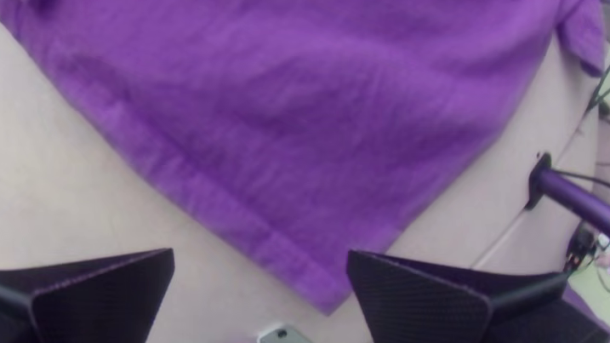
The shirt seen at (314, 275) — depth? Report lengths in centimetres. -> 17.6 cm.
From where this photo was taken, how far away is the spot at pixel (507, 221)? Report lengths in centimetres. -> 25.2 cm.
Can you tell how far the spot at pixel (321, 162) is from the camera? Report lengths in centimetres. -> 15.5 cm.
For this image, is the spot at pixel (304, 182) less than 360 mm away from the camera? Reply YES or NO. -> YES.
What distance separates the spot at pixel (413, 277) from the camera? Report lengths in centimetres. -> 7.0 cm.
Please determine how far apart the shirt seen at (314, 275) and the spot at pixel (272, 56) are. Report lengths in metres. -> 0.129 m.
